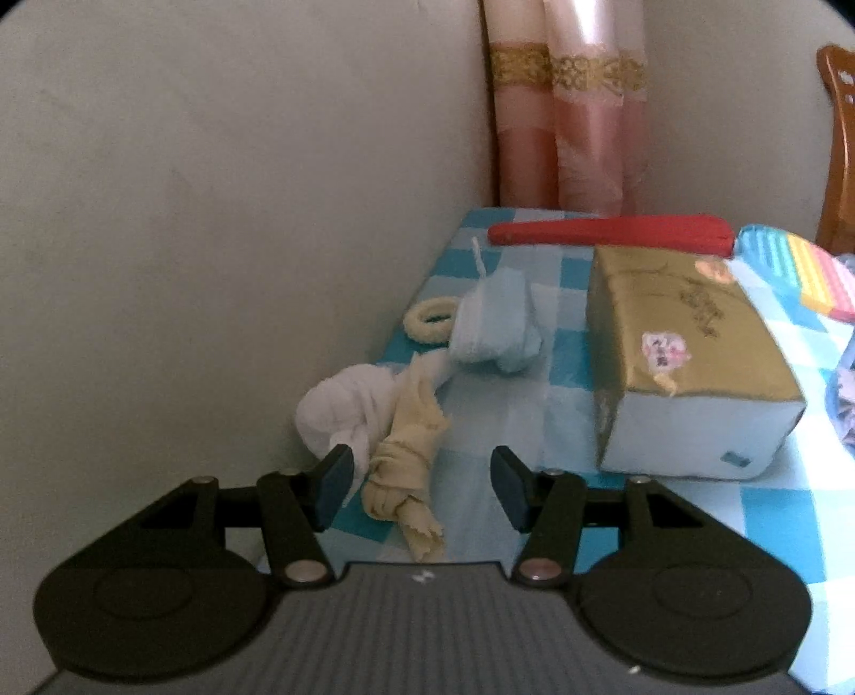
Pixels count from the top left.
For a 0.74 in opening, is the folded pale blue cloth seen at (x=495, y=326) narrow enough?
no

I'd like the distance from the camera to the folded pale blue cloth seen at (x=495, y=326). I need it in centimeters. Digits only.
21.2

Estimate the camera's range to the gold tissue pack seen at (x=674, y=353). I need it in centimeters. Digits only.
14.0

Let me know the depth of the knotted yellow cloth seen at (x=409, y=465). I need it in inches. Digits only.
6.4

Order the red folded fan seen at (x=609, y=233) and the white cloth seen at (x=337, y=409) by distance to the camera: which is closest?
white cloth

